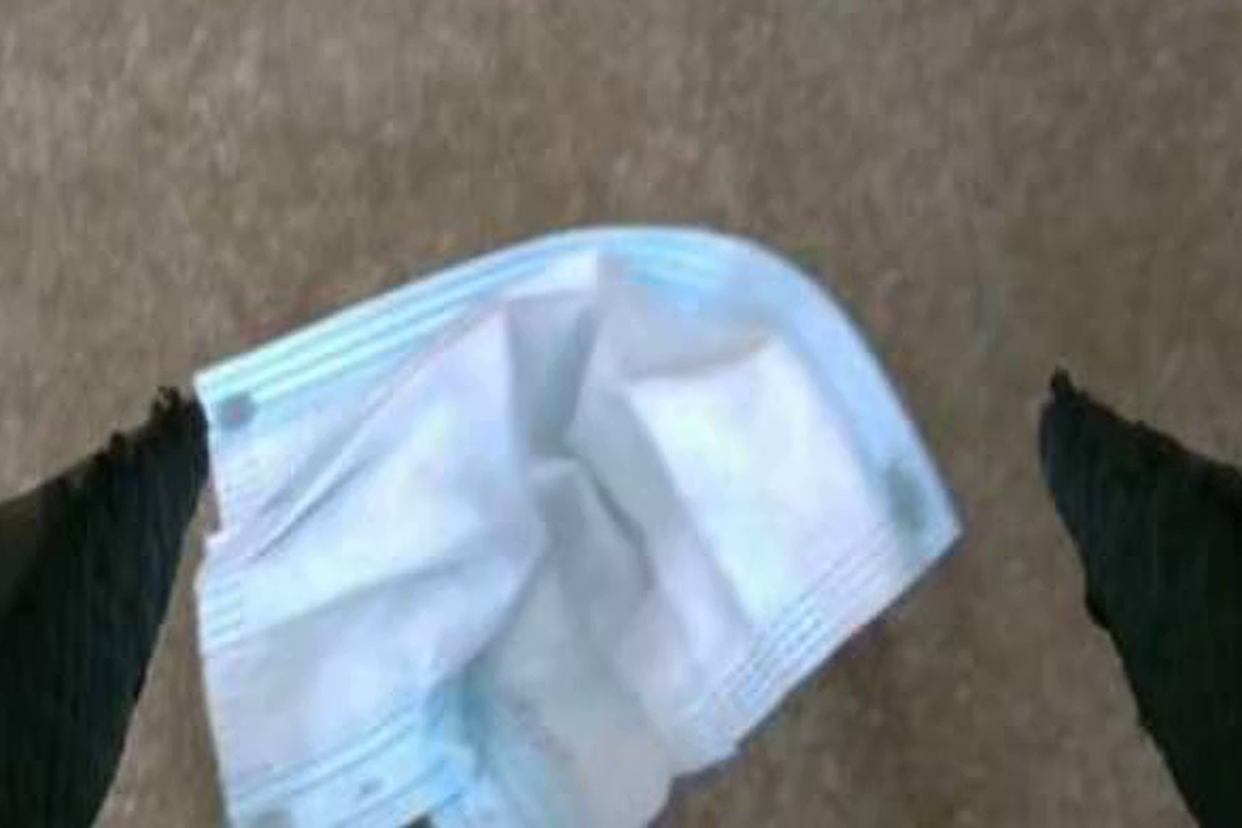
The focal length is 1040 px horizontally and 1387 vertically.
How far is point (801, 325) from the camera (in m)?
0.167
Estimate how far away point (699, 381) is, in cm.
16.2
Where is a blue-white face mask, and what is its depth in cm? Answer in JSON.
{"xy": [563, 497], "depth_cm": 18.0}
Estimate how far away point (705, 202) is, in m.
0.220
